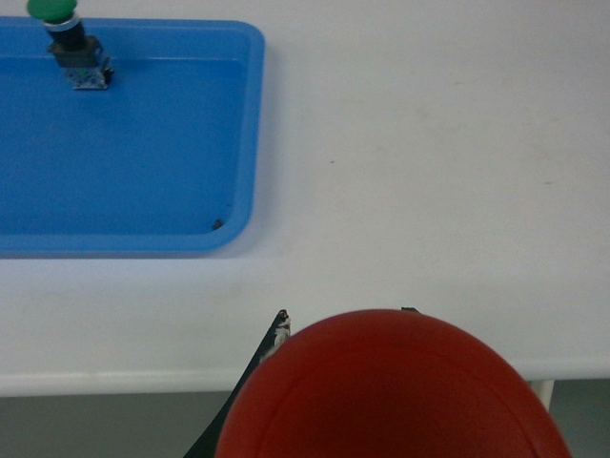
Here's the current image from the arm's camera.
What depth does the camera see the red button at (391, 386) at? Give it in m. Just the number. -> 0.066
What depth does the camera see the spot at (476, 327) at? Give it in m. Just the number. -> 0.266
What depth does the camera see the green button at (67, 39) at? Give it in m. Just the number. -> 0.318
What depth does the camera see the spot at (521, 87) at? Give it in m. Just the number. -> 0.396
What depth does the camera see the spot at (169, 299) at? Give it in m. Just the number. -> 0.267
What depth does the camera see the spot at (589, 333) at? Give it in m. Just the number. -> 0.267
